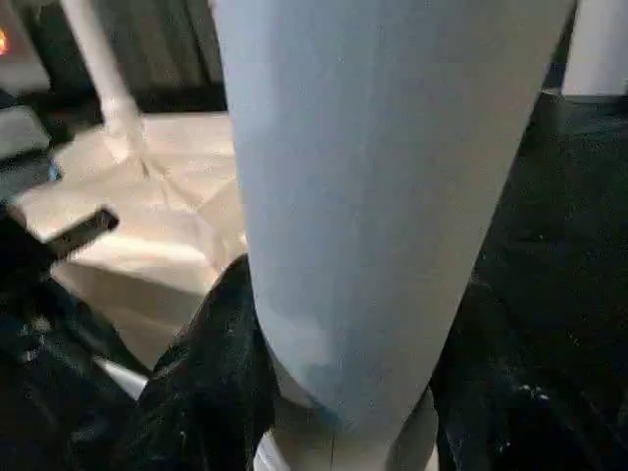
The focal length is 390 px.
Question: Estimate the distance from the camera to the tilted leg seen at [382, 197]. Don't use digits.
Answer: Forty-nine millimetres.

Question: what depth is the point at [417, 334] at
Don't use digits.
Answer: Sixty-four millimetres.

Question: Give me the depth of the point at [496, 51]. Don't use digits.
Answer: Forty-one millimetres.

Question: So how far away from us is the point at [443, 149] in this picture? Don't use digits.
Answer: Forty-six millimetres.

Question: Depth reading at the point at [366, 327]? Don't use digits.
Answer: Sixty-one millimetres.

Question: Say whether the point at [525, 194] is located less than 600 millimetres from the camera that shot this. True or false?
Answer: True.

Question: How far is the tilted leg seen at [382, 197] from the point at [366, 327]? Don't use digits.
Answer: Twenty-three millimetres.

